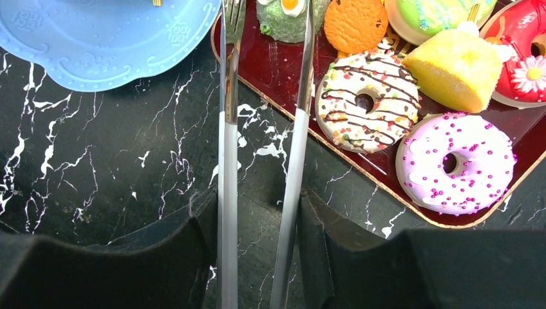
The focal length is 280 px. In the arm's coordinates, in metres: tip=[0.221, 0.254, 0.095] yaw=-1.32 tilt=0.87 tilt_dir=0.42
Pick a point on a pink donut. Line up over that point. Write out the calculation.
Pink donut: pixel (458, 192)
Going straight down, the gripper lands at: (282, 177)
Gap right in the picture ~ 0.118 m
Gap up in the picture ~ -0.007 m
Picture right, in the arm's axes = (cos(yaw), sin(yaw)) = (cos(-1.32), sin(-1.32)) = (0.248, -0.969)
Picture up, in the arm's axes = (-sin(yaw), cos(yaw)) = (0.969, 0.248)
Move = gap right * picture right + gap up * picture up = 0.118 * (0.248, -0.969) + (-0.007) * (0.969, 0.248) = (0.022, -0.116) m
New position = tip + move = (0.221, 0.254) + (0.022, -0.116) = (0.243, 0.138) m
Length of the move = sqrt(0.022**2 + (-0.116)**2) = 0.118 m
Lined up already (within 0.02 m)? 0.118 >= 0.02, so no
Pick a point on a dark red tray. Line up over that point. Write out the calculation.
Dark red tray: pixel (270, 64)
Going straight down, the gripper lands at: (282, 177)
Gap right in the picture ~ -0.008 m
Gap up in the picture ~ 0.090 m
Picture right, in the arm's axes = (cos(yaw), sin(yaw)) = (cos(-1.32), sin(-1.32)) = (0.248, -0.969)
Picture up, in the arm's axes = (-sin(yaw), cos(yaw)) = (0.969, 0.248)
Move = gap right * picture right + gap up * picture up = -0.008 * (0.248, -0.969) + 0.090 * (0.969, 0.248) = (0.085, 0.030) m
New position = tip + move = (0.221, 0.254) + (0.085, 0.030) = (0.306, 0.284) m
Length of the move = sqrt(0.085**2 + 0.030**2) = 0.090 m
Lined up already (within 0.02 m)? 0.090 >= 0.02, so no
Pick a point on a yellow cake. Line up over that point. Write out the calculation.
Yellow cake: pixel (454, 64)
Going straight down, the gripper lands at: (282, 177)
Gap right in the picture ~ 0.106 m
Gap up in the picture ~ 0.067 m
Picture right, in the arm's axes = (cos(yaw), sin(yaw)) = (cos(-1.32), sin(-1.32)) = (0.248, -0.969)
Picture up, in the arm's axes = (-sin(yaw), cos(yaw)) = (0.969, 0.248)
Move = gap right * picture right + gap up * picture up = 0.106 * (0.248, -0.969) + 0.067 * (0.969, 0.248) = (0.091, -0.086) m
New position = tip + move = (0.221, 0.254) + (0.091, -0.086) = (0.312, 0.168) m
Length of the move = sqrt(0.091**2 + (-0.086)**2) = 0.125 m
Lined up already (within 0.02 m)? 0.125 >= 0.02, so no
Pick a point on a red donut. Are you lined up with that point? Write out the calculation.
Red donut: pixel (514, 29)
Going straight down, the gripper lands at: (282, 177)
Gap right in the picture ~ 0.148 m
Gap up in the picture ~ 0.092 m
Picture right, in the arm's axes = (cos(yaw), sin(yaw)) = (cos(-1.32), sin(-1.32)) = (0.248, -0.969)
Picture up, in the arm's axes = (-sin(yaw), cos(yaw)) = (0.969, 0.248)
Move = gap right * picture right + gap up * picture up = 0.148 * (0.248, -0.969) + 0.092 * (0.969, 0.248) = (0.126, -0.121) m
New position = tip + move = (0.221, 0.254) + (0.126, -0.121) = (0.347, 0.133) m
Length of the move = sqrt(0.126**2 + (-0.121)**2) = 0.175 m
Lined up (within 0.02 m)? 0.175 >= 0.02, so no
